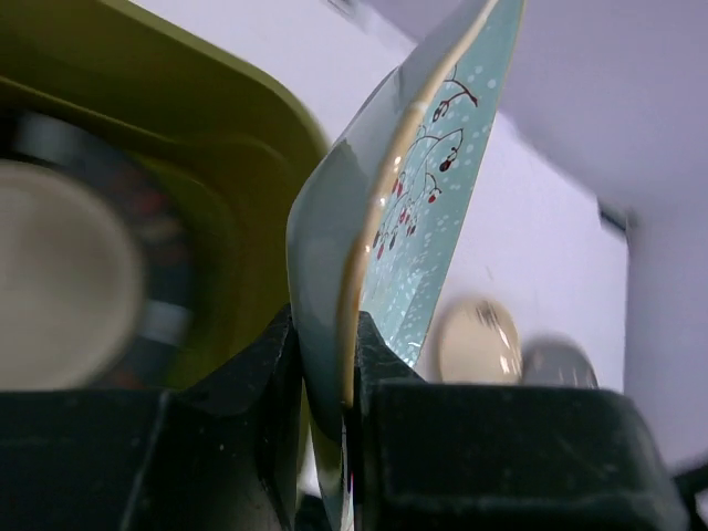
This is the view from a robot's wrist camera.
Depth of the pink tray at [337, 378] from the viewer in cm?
I can't spot any pink tray.

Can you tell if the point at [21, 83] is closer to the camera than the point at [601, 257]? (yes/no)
yes

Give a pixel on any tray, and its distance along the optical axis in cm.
[420, 199], 17.3 centimeters

